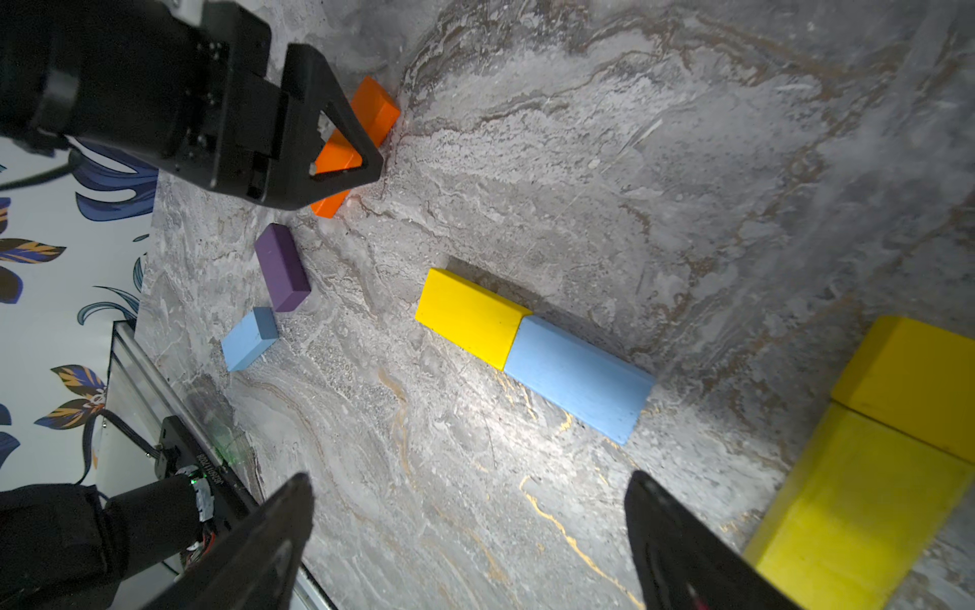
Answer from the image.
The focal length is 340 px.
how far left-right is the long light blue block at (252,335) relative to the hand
18.3 centimetres to the left.
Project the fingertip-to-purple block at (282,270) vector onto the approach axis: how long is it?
I'd say 18.0 centimetres.
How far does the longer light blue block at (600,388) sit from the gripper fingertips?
I'd put it at 7.5 centimetres.
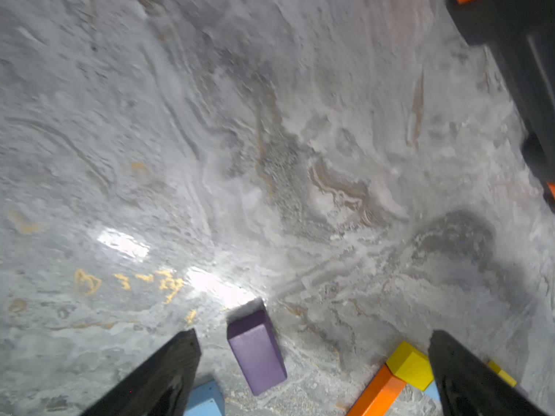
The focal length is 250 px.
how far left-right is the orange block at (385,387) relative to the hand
7.4 centimetres to the right.
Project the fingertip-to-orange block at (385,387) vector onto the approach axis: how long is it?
I'd say 8.3 centimetres.
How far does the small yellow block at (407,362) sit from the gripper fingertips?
I'd put it at 20.5 centimetres.
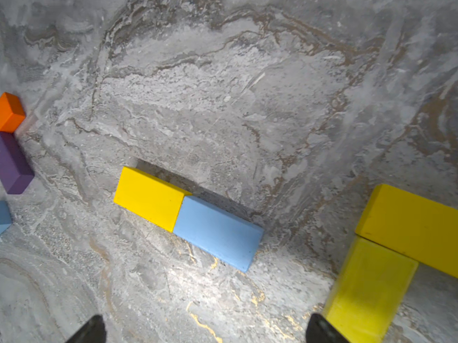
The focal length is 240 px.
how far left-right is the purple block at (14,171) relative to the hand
20.4 centimetres to the left.
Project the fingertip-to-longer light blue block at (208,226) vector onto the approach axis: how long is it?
I'd say 7.6 centimetres.
